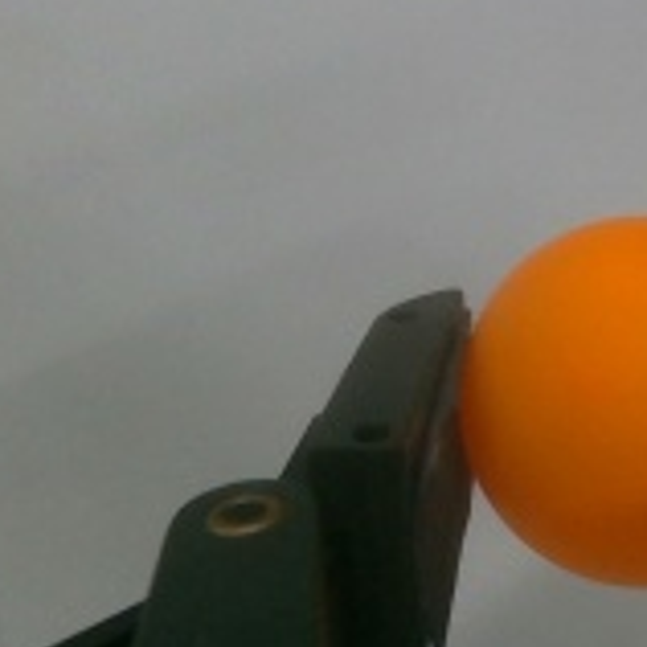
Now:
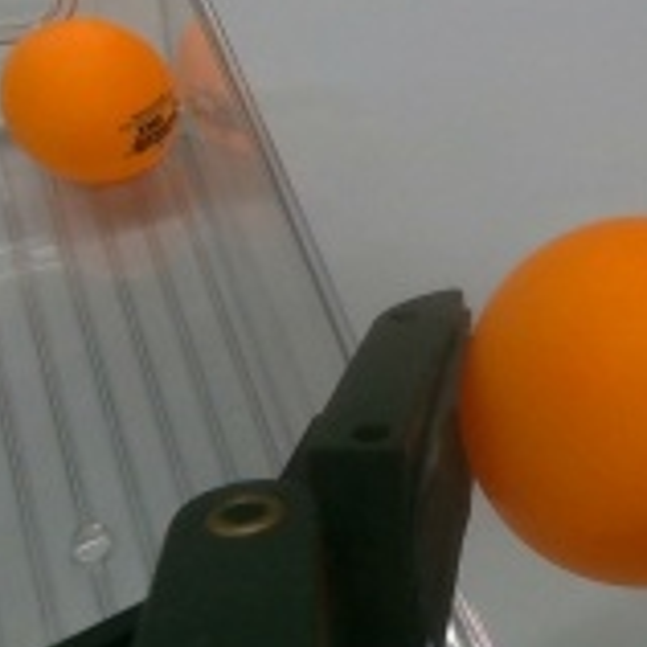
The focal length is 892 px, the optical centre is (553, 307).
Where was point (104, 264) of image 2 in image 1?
out of view
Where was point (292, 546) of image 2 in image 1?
on the gripper
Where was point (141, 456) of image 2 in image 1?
out of view
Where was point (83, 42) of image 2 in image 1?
out of view
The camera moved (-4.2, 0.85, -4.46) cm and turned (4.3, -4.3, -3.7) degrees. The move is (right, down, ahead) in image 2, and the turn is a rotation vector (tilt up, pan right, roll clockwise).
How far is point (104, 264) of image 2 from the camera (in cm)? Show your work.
Match in image 1: out of view, so can't triangulate
Depth ~ 22.2 cm
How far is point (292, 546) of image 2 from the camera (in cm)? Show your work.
Match in image 1: it moves with the camera, so can't triangulate
Depth ~ 6.4 cm
